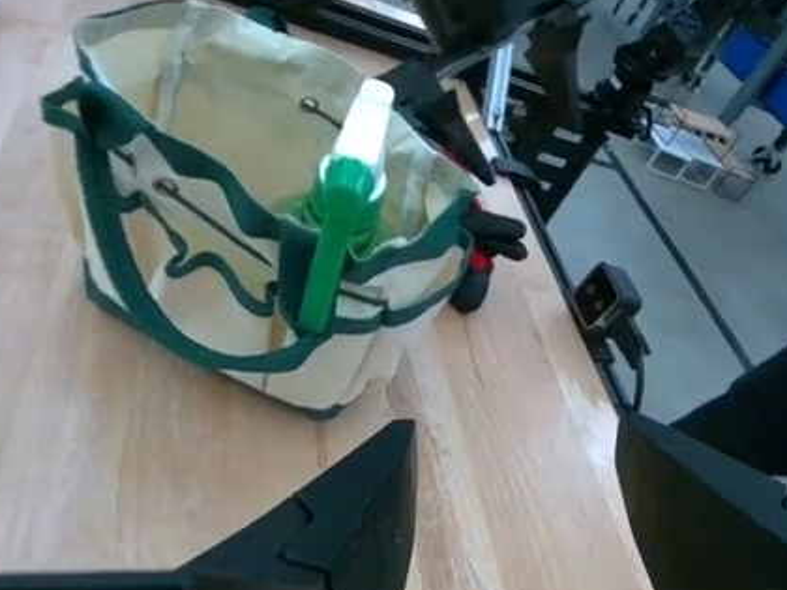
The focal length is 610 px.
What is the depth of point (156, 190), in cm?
24.6
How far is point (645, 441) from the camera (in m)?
0.093
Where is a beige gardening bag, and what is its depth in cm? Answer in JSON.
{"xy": [199, 111], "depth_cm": 34.0}
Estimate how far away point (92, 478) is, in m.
0.273
